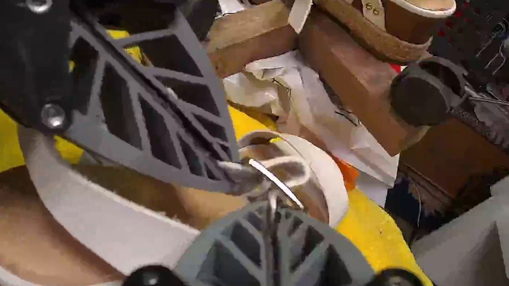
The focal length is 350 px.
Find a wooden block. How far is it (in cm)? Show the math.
Position in the image: (258, 32)
Opposite edges: (240, 11), (258, 59)
Size in the image = sqrt((258 - 240)^2 + (59 - 11)^2) = 51 px
True size: about 4.7 cm
Distance = focal length * true size / size in the image = 350 * 4.7 / 51 = 32.3 cm
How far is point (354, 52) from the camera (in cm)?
31.2
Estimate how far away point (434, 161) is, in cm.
170.8
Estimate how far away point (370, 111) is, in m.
0.292
